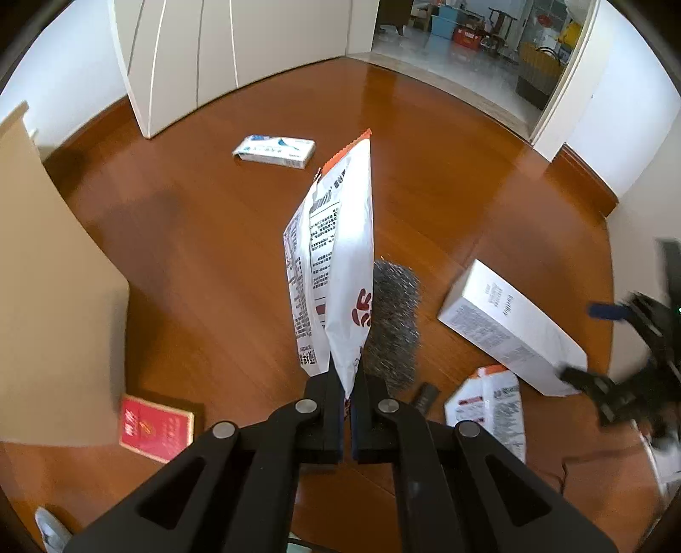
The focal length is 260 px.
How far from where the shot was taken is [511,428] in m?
0.195

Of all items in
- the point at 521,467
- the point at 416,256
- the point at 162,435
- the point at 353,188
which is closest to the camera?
the point at 521,467

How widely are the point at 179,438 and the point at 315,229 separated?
0.709ft

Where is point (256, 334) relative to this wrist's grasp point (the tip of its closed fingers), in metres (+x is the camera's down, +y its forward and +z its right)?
(0.011, 0.117, -0.081)

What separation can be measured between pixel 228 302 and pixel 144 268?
0.455ft

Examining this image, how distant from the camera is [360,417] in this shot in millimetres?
75

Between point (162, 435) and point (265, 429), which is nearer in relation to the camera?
point (265, 429)

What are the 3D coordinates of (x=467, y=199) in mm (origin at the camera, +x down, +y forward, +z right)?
(-140, 369, 205)

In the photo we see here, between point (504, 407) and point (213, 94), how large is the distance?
0.812 m

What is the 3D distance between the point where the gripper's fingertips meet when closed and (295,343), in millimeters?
125

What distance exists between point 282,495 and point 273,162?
40.9 centimetres

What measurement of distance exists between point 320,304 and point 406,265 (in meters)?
0.216

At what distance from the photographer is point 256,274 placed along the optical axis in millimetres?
277

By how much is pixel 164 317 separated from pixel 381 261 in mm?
254

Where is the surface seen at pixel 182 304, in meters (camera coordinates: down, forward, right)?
(0.019, 0.253, -0.172)

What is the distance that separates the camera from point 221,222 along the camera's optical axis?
12.09 inches

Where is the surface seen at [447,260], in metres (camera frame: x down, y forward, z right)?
(-0.034, 0.308, 0.135)

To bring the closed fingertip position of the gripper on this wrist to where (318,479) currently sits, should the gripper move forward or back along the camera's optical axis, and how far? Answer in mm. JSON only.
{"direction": "forward", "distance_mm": 58}

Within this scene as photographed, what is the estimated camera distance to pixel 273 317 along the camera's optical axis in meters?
0.257

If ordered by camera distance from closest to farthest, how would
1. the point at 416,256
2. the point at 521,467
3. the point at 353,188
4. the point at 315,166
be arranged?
the point at 521,467 < the point at 353,188 < the point at 416,256 < the point at 315,166

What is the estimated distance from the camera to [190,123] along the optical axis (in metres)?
0.434

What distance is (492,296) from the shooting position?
0.215m

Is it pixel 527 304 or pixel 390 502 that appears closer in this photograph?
pixel 390 502

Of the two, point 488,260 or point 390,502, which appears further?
point 488,260

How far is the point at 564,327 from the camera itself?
0.280 meters

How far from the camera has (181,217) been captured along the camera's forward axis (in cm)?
30.8

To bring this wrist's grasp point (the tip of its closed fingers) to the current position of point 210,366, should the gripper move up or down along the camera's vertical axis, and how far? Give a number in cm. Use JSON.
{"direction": "down", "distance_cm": 4.2}
